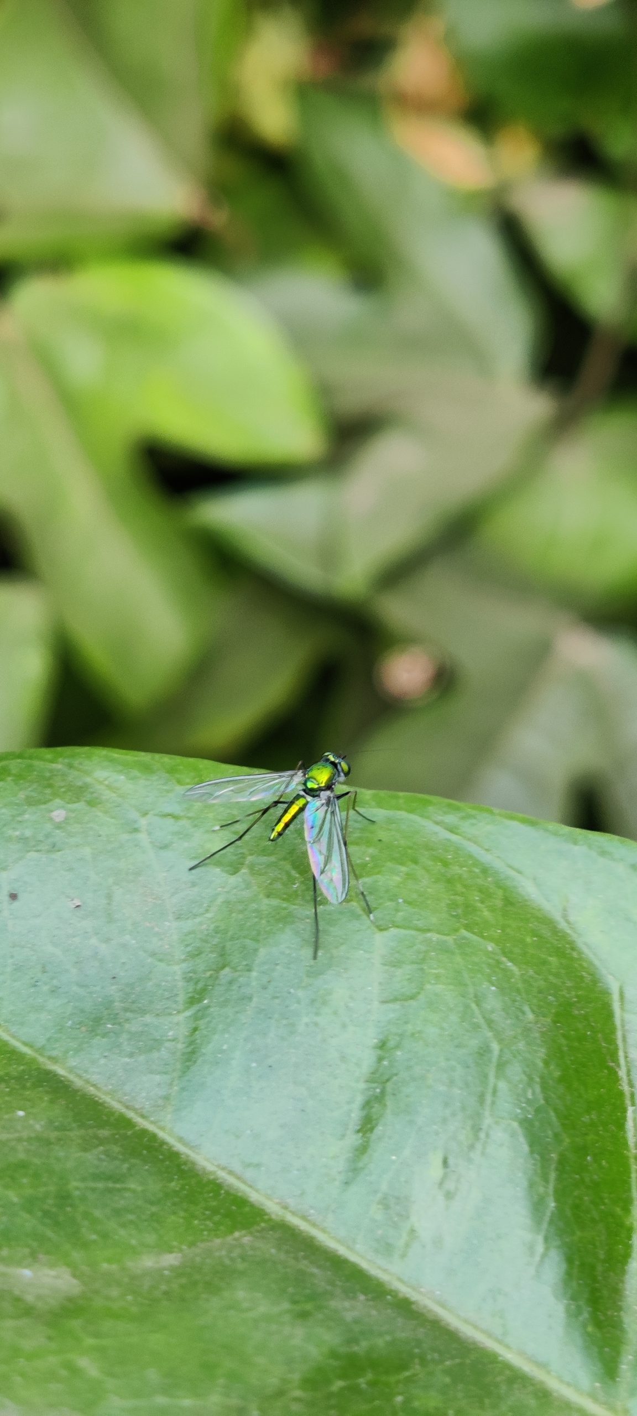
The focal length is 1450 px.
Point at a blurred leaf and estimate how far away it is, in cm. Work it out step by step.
Pixel: (382, 490)
Endpoints: (246, 558), (544, 402)
Size in the image = √((544 - 246)² + (558 - 402)²) = 336 px
True size ≈ 4.0 cm
Depth = focal length · true size / size in the image = 1450 · 4.0 / 336 = 17.3 cm
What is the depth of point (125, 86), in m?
0.18
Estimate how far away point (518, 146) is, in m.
0.20
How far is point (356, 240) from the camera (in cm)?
18.8
